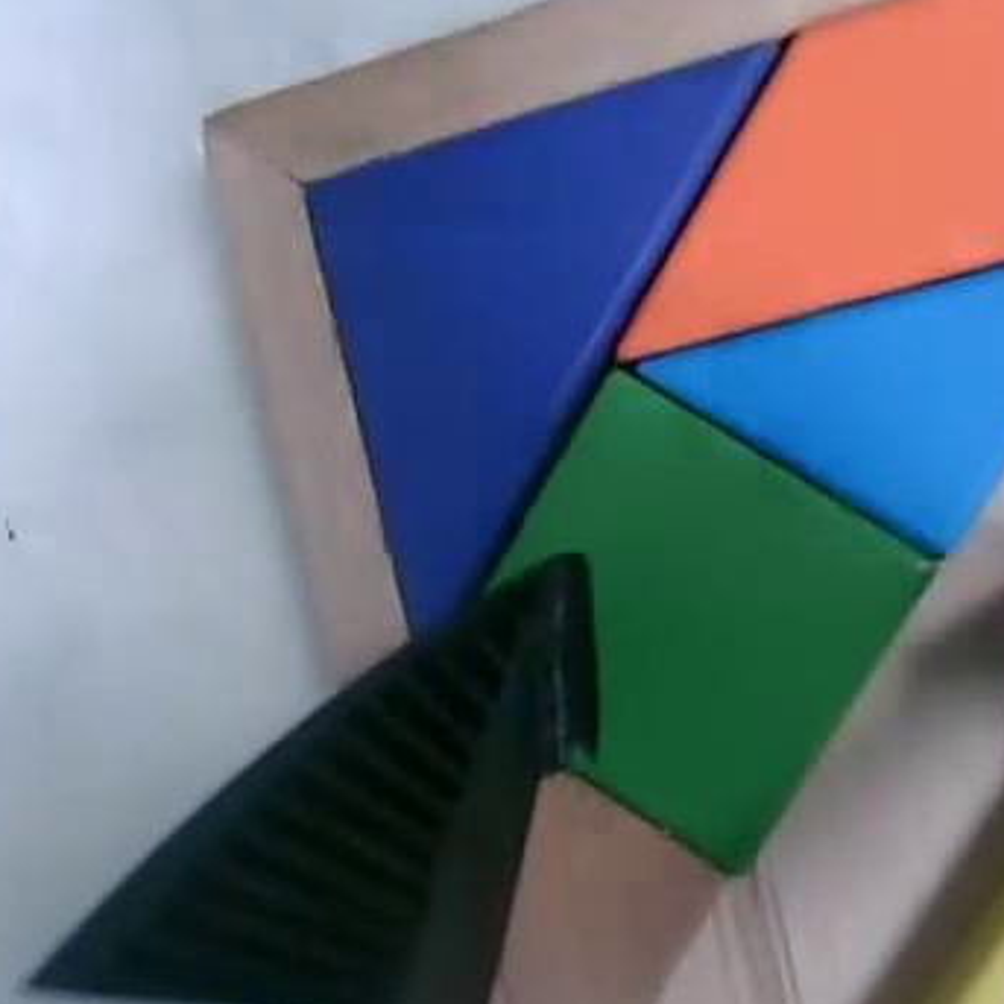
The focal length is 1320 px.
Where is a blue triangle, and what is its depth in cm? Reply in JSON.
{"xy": [903, 399], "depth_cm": 14.4}
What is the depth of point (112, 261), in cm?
16.8
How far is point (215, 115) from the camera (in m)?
0.155
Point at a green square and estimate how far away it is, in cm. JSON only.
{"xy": [753, 598], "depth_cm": 14.6}
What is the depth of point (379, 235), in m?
0.154
